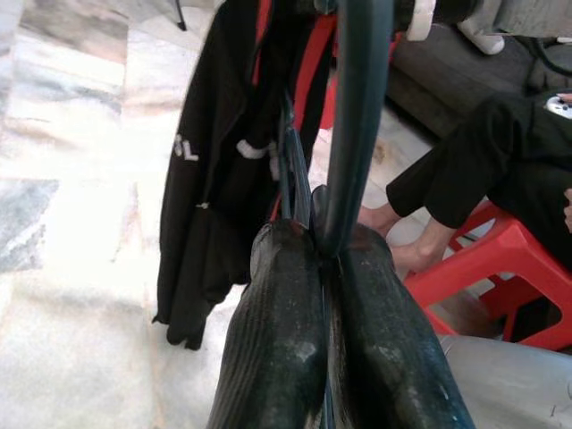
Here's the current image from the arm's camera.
What's the 3D distance the spot at (396, 184) to the spot at (83, 353) in metres? Leave out the unit.
0.85
What's the 3D distance the spot at (395, 286) to the spot at (458, 404) in metres? Leave out the unit.
0.02
What's the 3D distance the spot at (183, 379) to the spot at (335, 147) in metres? Leave out the unit.
0.76
Quick sanity check: the spot at (458, 404) more than 0.1 meters out from the camera? (Y/N)
N.
How far away does the spot at (183, 379) sit from the point where this was shot in metres? Leave out the unit.
0.70
How far back from the lens is the spot at (106, 215) in metres? Leave out the unit.
0.82
